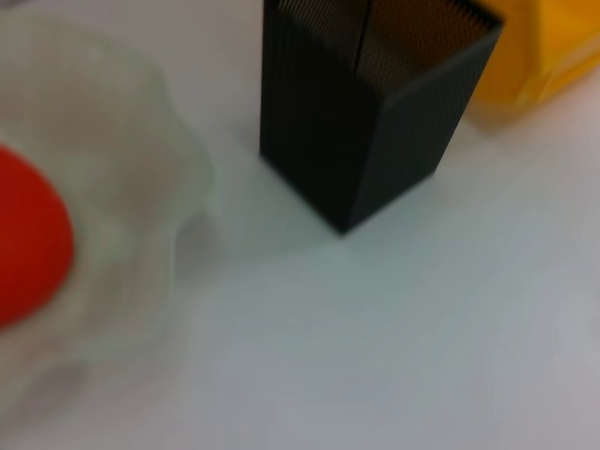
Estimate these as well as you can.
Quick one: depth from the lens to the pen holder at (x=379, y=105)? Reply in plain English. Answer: It's 223 millimeters away.
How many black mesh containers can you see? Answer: There is one black mesh container.
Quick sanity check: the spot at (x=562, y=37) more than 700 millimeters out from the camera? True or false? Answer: false
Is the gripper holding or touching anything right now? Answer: No, nothing is seen being held or touched by a gripper.
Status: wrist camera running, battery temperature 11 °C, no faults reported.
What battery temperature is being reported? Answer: 11 °C.
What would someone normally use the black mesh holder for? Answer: Holding pens and pencils.
